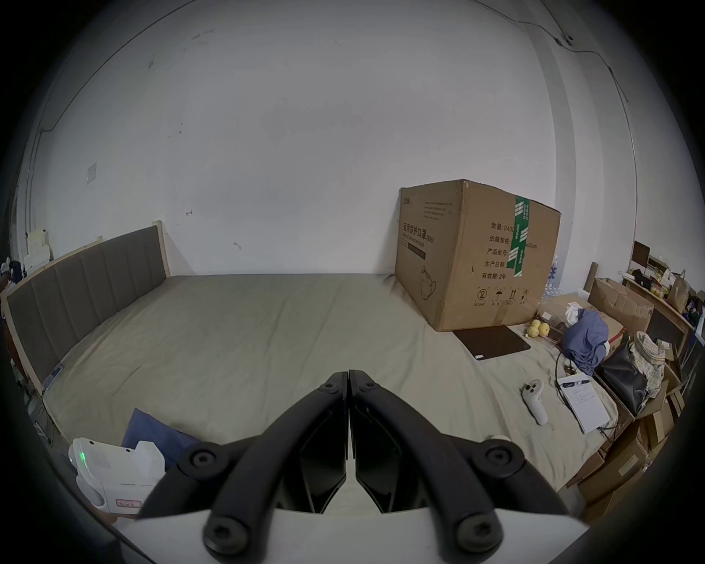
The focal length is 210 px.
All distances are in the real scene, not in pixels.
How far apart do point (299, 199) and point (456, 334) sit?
0.971 m

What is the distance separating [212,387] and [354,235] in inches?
38.23

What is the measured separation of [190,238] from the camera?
1.025 m

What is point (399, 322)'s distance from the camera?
71.4 centimetres

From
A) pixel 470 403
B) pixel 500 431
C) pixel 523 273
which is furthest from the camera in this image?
pixel 523 273

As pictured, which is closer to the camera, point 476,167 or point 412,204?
point 412,204

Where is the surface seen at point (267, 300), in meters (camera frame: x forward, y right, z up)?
(0.822, -0.357, -0.075)

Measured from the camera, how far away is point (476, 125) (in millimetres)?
901

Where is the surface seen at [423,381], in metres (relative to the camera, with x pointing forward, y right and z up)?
(0.458, 0.175, -0.244)

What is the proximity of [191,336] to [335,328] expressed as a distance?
0.494 m

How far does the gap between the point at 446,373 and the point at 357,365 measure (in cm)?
23.7

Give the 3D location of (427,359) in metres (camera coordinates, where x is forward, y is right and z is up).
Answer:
(0.533, 0.207, -0.213)

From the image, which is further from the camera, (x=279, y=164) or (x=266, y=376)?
(x=279, y=164)

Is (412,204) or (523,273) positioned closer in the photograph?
(523,273)

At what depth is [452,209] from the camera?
1.851 ft

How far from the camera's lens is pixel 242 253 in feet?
3.622

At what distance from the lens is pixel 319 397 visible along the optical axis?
0.077 m

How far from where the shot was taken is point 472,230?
0.543 meters

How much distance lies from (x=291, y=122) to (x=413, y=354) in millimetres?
1205

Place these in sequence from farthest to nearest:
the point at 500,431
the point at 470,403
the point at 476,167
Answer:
the point at 476,167, the point at 470,403, the point at 500,431

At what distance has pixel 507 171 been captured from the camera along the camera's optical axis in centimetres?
101.9

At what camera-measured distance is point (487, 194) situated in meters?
0.504

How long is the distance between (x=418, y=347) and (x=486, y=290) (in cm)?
31.1
